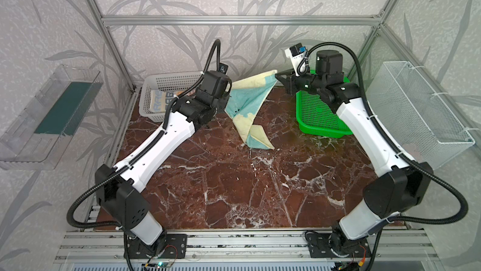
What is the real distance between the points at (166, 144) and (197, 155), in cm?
51.2
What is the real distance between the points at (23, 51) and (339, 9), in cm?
112.9
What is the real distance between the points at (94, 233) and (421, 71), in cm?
127.2
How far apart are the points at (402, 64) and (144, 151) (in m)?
0.918
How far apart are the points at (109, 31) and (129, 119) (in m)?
0.415
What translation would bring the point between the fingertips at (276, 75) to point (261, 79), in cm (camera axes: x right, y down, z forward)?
-5.2, 1.3, 0.0
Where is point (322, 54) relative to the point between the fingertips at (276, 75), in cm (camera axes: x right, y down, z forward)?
8.5, -3.2, -18.5
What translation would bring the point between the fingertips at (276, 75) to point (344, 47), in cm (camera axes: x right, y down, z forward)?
16.1, -5.9, -15.4
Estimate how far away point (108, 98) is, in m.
1.068
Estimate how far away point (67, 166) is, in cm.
78.6
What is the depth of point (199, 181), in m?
0.899
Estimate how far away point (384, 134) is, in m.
0.487
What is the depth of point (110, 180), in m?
0.414
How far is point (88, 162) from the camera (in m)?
0.910
